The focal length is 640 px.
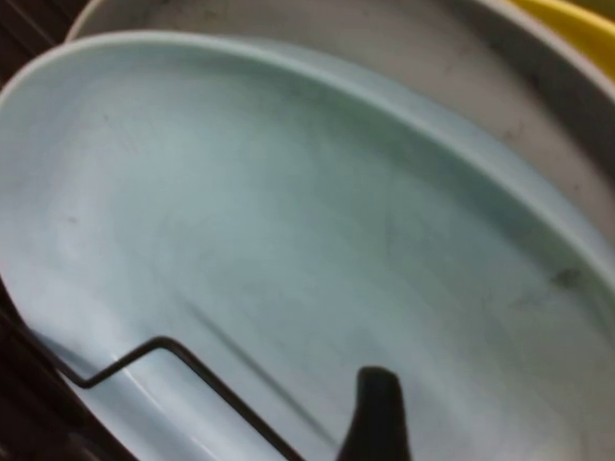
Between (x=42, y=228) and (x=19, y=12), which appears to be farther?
(x=19, y=12)

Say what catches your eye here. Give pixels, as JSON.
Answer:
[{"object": "grey plate", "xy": [387, 34]}, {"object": "yellow plate", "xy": [579, 29]}]

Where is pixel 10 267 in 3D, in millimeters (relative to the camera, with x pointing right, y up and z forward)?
(-77, -10, 167)

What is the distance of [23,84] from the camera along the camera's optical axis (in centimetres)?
13.9

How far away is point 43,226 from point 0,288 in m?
0.054

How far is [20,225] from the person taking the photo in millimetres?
165

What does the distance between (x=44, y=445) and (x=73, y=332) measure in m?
0.048

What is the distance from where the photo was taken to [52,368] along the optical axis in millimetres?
209

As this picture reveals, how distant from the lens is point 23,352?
0.206m

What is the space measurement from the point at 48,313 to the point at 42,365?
0.042 m

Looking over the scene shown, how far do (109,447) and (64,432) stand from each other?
15 mm

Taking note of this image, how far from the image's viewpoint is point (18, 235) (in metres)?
0.166

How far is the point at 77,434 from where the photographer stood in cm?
20.7

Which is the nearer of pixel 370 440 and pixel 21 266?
pixel 370 440

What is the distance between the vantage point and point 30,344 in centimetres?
20.7

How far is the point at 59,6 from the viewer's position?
0.250 m

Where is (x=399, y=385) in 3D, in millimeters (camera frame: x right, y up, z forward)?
(15, -25, 105)

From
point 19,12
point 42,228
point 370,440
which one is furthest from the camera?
point 19,12
